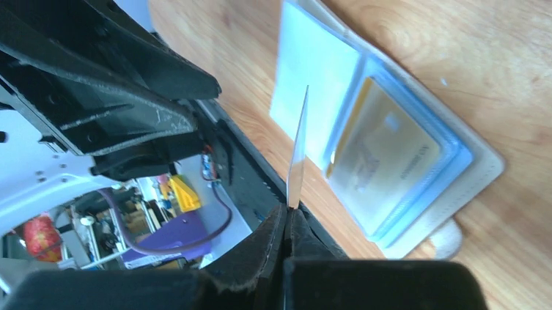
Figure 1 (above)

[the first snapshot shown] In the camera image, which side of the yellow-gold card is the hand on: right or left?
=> left
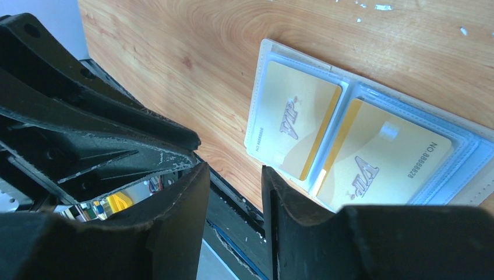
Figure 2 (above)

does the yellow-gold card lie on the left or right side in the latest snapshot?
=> right
